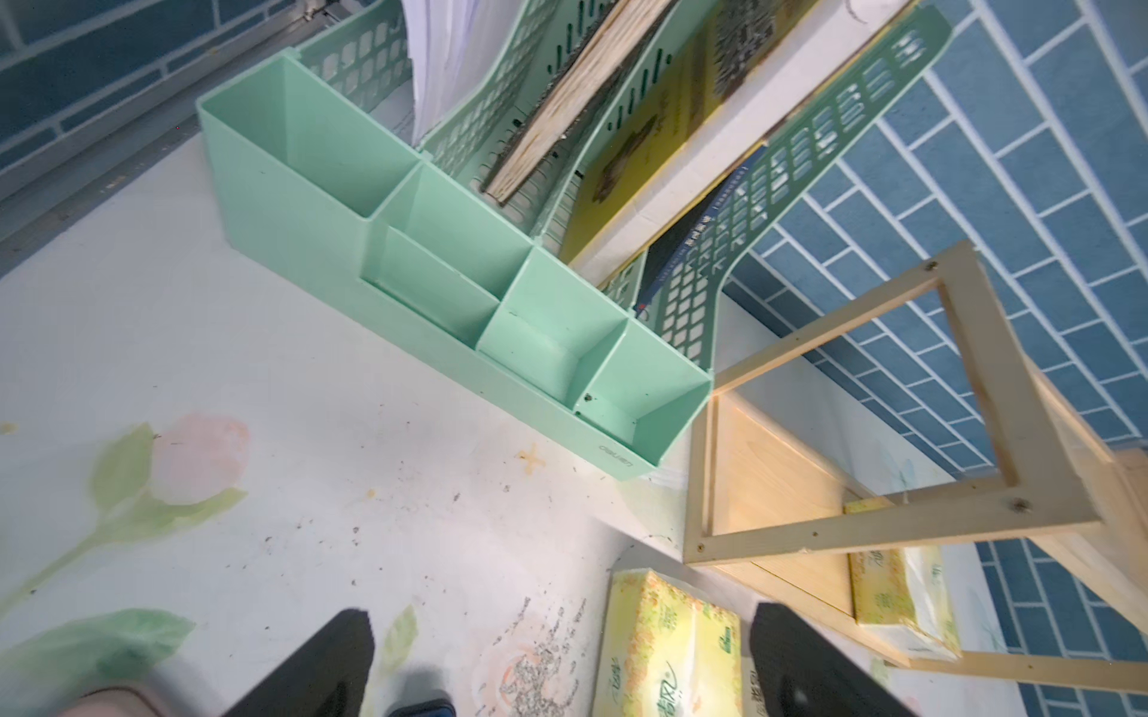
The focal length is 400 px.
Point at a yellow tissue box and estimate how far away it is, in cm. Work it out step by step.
Pixel: (903, 608)
Endpoints: (854, 612), (949, 601)
Span in the image = sqrt((949 - 854)**2 + (612 - 601)**2) = 96 px
True span ~ 9.4 cm
Distance = focal length * true span / span in the image = 400 * 9.4 / 96 = 39.2 cm
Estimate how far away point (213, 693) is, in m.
0.181
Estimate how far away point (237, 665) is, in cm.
18.8
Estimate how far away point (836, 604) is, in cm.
39.5
